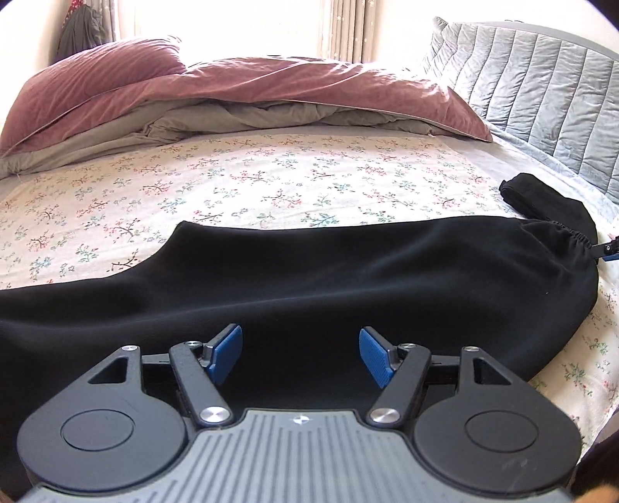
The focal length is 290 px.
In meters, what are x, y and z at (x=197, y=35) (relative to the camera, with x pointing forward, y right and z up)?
(1.708, -0.858, 1.914)

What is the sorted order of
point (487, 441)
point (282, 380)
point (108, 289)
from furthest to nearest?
point (108, 289) > point (282, 380) > point (487, 441)

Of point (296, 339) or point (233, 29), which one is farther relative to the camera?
point (233, 29)

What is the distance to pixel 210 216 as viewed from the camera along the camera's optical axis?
1.145 feet

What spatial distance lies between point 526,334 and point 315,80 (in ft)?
2.43

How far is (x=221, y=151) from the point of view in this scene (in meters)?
0.55

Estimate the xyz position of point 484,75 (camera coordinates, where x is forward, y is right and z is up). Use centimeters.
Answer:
(96.2, 90.0, 92.7)

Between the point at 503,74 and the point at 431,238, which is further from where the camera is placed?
the point at 503,74

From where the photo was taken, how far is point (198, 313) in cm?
21.1

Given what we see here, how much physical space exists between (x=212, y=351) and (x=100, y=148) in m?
0.73

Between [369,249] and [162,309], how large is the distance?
0.687 ft

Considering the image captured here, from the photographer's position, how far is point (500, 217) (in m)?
0.34

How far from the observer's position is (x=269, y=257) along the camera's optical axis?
274 mm

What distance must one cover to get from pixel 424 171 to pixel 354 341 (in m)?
0.45

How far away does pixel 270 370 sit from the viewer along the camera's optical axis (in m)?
0.19

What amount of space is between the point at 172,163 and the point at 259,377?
0.46 m

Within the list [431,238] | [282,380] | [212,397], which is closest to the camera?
[212,397]

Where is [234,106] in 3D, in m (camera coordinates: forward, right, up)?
(0.633, -0.167, 0.398)

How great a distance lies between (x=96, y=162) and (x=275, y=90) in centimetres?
47.7

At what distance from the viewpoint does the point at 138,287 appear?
0.750ft

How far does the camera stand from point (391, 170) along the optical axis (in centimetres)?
51.0

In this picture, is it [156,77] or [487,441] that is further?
[156,77]

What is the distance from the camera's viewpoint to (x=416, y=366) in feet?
0.27
